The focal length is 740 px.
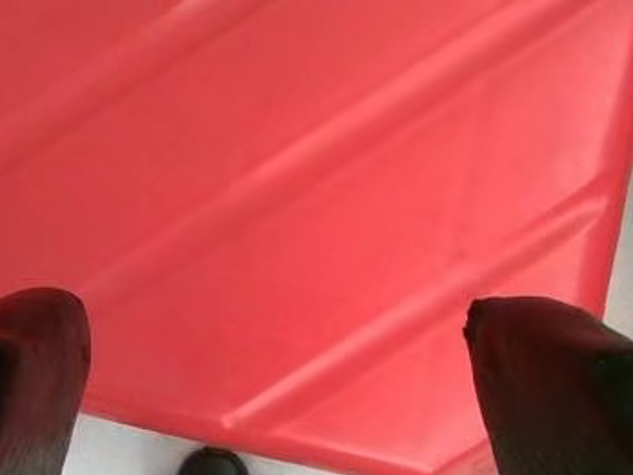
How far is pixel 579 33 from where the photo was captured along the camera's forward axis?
0.653ft

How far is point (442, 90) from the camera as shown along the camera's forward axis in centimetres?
19.6

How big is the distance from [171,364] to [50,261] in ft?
0.14

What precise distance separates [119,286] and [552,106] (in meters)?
0.12

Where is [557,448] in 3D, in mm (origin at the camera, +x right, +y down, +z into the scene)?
(25, 22, 78)

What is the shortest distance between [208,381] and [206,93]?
0.249ft

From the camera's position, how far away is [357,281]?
0.19 metres

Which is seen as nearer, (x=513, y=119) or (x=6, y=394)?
(x=6, y=394)

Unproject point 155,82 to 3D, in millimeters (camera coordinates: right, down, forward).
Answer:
(-43, -41, 192)

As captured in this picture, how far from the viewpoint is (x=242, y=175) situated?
0.19m

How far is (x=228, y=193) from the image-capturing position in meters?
0.19

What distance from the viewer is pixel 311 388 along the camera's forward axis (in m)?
0.19

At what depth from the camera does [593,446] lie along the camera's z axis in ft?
0.23

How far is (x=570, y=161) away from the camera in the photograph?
19.8 cm

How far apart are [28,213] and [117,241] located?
2.6cm

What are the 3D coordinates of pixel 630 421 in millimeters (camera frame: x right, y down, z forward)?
(28, 16, 68)

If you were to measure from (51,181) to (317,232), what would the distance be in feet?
0.24

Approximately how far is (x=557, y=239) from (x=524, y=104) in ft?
0.12

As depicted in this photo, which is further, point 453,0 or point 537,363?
point 453,0

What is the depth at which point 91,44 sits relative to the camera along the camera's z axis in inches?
7.53

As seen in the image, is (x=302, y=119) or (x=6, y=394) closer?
(x=6, y=394)
